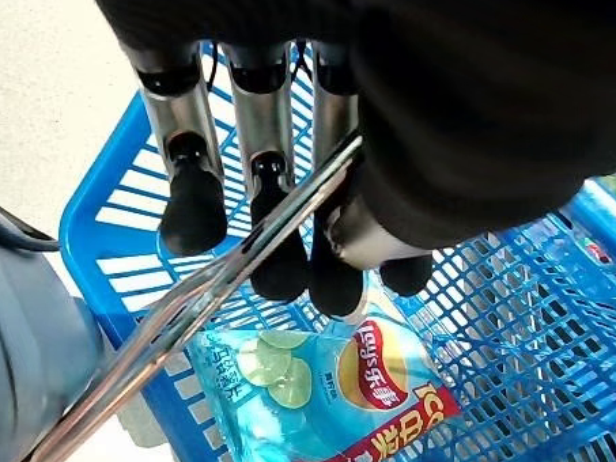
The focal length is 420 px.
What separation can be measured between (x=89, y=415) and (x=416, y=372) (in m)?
0.217

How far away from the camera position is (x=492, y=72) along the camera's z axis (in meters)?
0.055

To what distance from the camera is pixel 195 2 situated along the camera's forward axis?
0.228ft

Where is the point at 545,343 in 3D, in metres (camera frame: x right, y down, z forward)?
(0.204, 0.099, 0.381)

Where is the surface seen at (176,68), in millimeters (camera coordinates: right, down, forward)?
(-32, -39, 106)

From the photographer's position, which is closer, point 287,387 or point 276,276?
point 276,276

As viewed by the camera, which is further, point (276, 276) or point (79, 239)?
point (79, 239)

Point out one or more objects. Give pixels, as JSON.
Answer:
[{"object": "light-blue chip bag", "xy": [333, 404]}]

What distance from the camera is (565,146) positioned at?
0.060 metres

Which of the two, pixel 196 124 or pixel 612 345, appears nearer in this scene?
pixel 196 124

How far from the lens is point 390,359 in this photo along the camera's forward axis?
0.277 metres

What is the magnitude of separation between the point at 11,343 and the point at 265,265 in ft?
0.376

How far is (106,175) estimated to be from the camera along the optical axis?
0.881 feet

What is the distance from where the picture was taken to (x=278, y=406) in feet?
0.798

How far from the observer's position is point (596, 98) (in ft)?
0.176

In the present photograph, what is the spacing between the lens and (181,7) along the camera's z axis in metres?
0.071

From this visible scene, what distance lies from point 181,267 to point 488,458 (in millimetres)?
322

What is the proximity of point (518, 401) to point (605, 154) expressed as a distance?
1.288 ft
